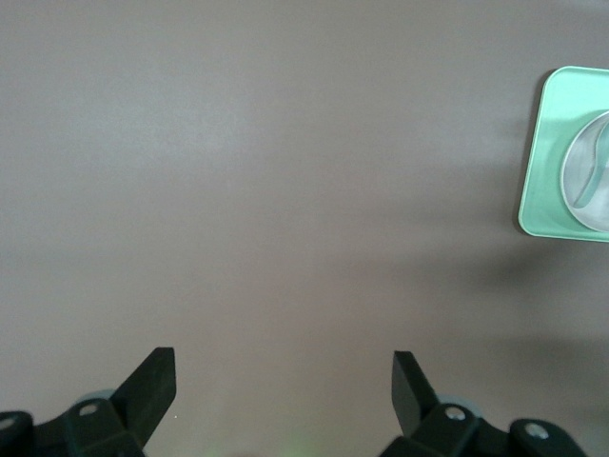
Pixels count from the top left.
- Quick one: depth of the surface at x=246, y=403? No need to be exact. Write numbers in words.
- sixty-six centimetres
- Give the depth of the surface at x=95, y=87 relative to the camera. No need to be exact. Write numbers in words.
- fifty-six centimetres
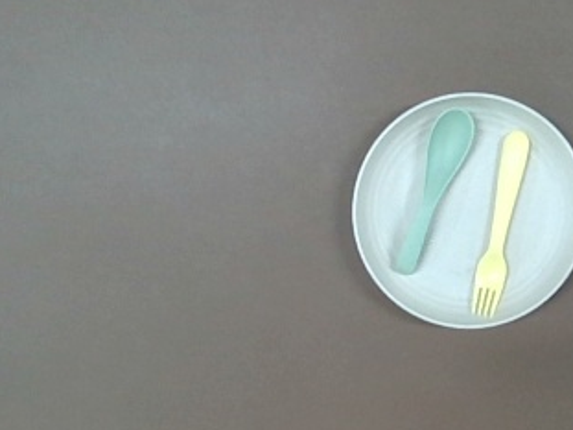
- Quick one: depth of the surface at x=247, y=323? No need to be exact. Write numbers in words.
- sixty-six centimetres
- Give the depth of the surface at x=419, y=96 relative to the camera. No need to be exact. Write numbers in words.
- sixty-two centimetres
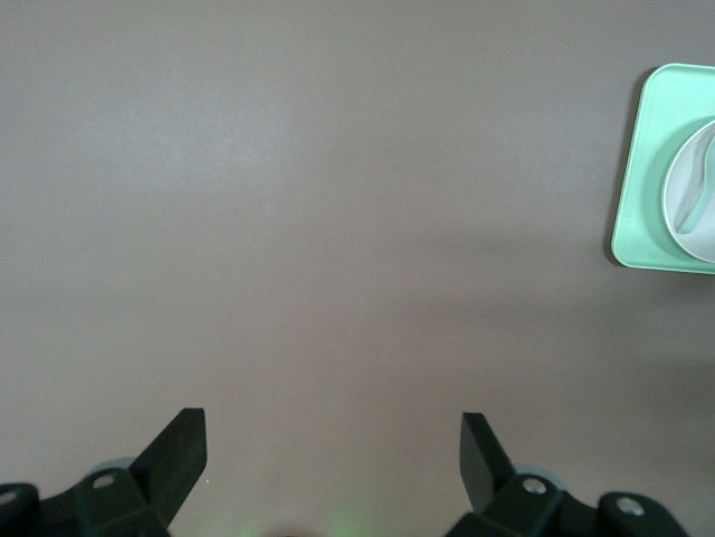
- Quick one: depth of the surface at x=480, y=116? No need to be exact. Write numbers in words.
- fifty-seven centimetres
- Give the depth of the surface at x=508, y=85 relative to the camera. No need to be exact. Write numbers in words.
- fifty-six centimetres
